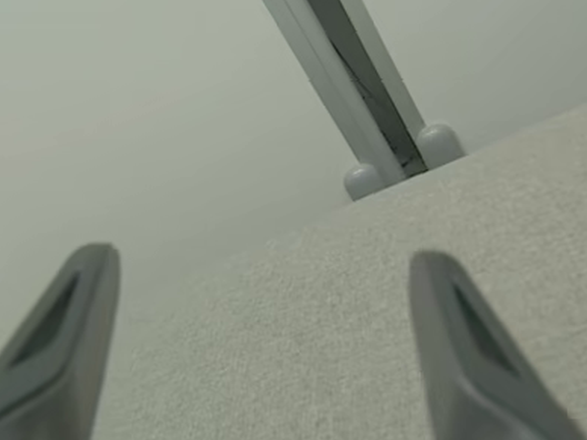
Q1. distance from camera to the spot at pixel (521, 281)?
A1. 29 centimetres

Q2. Determine the distance from the spot at pixel (434, 64) to the spot at pixel (350, 171).
A2. 13 centimetres

Q3. Figure out whether the spot at pixel (336, 115) or the spot at pixel (382, 253) is nearer the camera.
A3. the spot at pixel (382, 253)

Q4. Give the depth of the spot at pixel (565, 368) relative to the camera.
A4. 24 centimetres

Q5. If I'm looking through this camera, how far away is the spot at pixel (434, 64)?
A5. 72 centimetres

Q6. depth of the spot at pixel (350, 171)
A6. 77 centimetres

Q7. What's the depth to the spot at pixel (398, 38)?
A7. 72 centimetres

